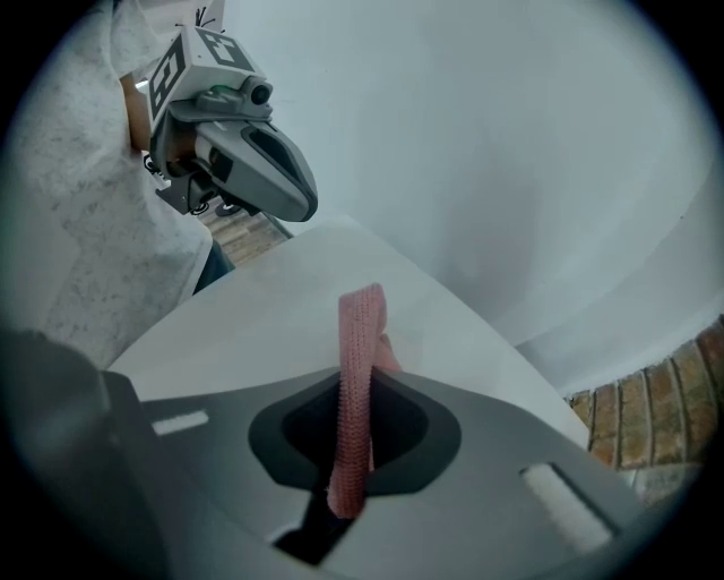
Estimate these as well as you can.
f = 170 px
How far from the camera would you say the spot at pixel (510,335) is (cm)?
30.3 cm

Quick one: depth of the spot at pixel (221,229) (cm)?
114.2 cm

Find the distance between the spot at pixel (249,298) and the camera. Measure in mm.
159 mm

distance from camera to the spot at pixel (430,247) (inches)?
14.3 in

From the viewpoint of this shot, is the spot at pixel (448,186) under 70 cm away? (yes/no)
yes

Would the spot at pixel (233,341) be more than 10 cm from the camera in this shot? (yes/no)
yes

